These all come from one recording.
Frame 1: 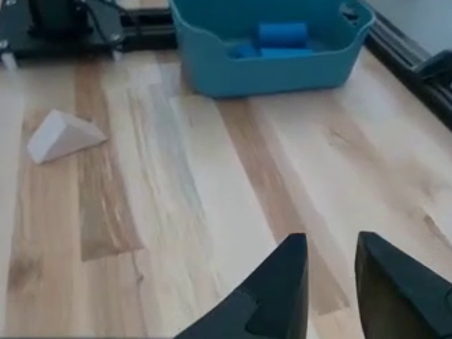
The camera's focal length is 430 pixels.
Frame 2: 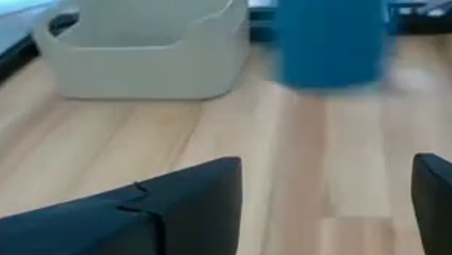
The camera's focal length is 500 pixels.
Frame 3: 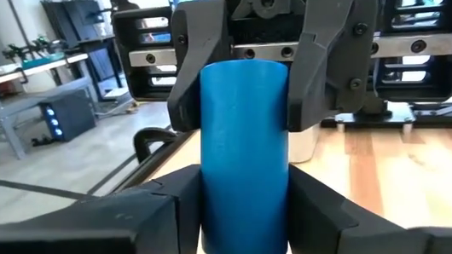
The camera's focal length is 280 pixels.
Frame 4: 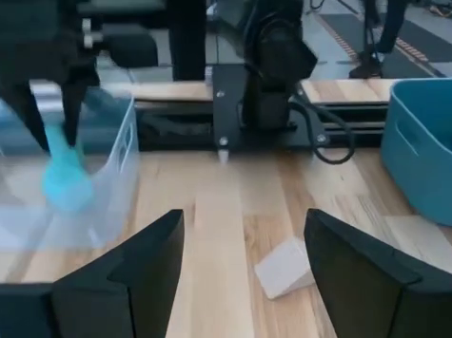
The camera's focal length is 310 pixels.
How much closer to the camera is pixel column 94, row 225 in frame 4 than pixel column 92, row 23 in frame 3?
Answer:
368.9 centimetres.
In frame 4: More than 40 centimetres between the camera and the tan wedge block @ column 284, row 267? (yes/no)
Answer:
No.
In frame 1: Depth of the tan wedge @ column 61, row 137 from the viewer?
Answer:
37.7 centimetres.
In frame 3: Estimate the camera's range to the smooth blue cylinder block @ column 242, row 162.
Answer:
8.6 centimetres.
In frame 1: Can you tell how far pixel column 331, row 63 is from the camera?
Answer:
44.3 centimetres.
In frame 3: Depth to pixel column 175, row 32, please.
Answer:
15.3 centimetres.
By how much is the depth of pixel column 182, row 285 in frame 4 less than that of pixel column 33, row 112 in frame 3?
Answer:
283.4 centimetres.
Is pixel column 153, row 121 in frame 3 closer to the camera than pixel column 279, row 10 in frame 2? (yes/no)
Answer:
No.
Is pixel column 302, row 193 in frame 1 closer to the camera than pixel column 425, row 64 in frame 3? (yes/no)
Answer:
No.
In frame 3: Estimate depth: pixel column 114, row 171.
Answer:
221.7 centimetres.
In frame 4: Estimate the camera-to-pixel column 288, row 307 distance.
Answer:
20.9 centimetres.
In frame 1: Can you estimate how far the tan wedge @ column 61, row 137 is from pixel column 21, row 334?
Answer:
16.7 centimetres.
